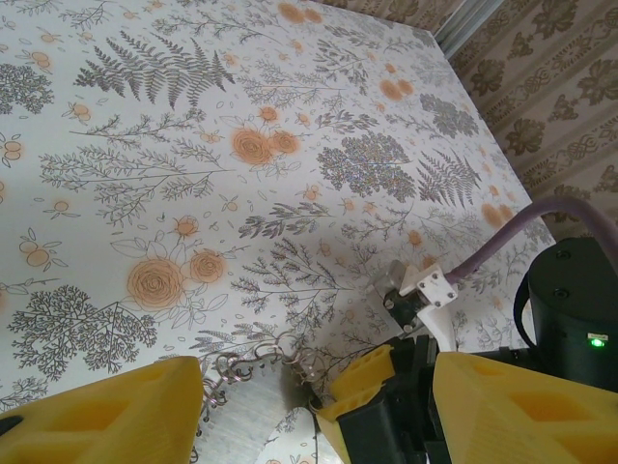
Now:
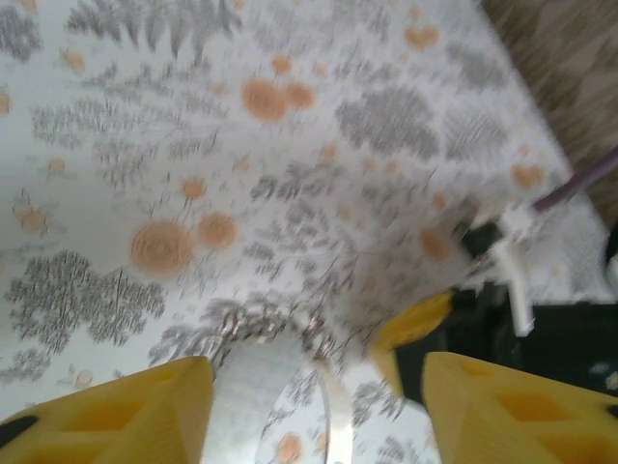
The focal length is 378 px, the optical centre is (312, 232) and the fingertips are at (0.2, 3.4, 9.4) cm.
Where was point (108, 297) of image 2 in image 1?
[104, 329]
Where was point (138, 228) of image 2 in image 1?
[134, 264]
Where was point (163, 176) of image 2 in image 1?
[158, 216]
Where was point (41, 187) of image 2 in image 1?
[46, 226]
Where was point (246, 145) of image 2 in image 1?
[235, 188]
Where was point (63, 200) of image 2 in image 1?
[66, 238]
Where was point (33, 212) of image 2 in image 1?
[37, 249]
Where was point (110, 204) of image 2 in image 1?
[109, 242]
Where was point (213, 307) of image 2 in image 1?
[202, 339]
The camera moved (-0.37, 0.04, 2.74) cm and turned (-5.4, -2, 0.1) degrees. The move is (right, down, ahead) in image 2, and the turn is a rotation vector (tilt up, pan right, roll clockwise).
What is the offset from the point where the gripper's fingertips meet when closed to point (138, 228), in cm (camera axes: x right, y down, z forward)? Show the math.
Same point in image 1: (134, 264)
Lens distortion: small
Without the rotation = (134, 264) rotated by (5.4, 2, -0.1) degrees = (150, 228)
Shift in x = 150 - 138 = 12 px
Pixels from centre = 150 - 312 = -162 px
Depth = (focal length · move right - pixels from centre · move ahead) / shift = (378 · (-0.37) - (-162) · 2.74) / 12 = (-139.86 - (-443.88)) / 12 = 304.02 / 12 = 25.3 cm
Right of the camera = (x - centre x) · depth / focal length = (138 - 312) · 25.3 / 378 = -11.6 cm
Down from the camera = (y - centre y) · depth / focal length = (228 - 232) · 25.3 / 378 = -0.3 cm
From the fingertips = (right, down, depth) - fingertips = (-11.6, -0.3, 25.3) - (0.2, 3.4, 9.4) = (-11.8, -3.7, 15.9) cm
Would the fingertips close on that exact spot? no
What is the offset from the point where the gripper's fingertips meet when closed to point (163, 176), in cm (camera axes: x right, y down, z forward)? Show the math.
Same point in image 1: (158, 216)
Lens distortion: small
Without the rotation = (158, 216) rotated by (5.4, 2, -0.1) degrees = (172, 181)
Shift in x = 172 - 163 = 9 px, too small to triangulate
Depth by eye ≈ 28.3 cm
Right of the camera = (x - centre x) · depth / focal length = (163 - 312) · 28.3 / 378 = -11.2 cm
Down from the camera = (y - centre y) · depth / focal length = (176 - 232) · 28.3 / 378 = -4.2 cm
From the fingertips = (right, down, depth) - fingertips = (-11.2, -4.2, 28.3) - (0.2, 3.4, 9.4) = (-11.4, -7.6, 18.9) cm
Would the fingertips close on that exact spot? no
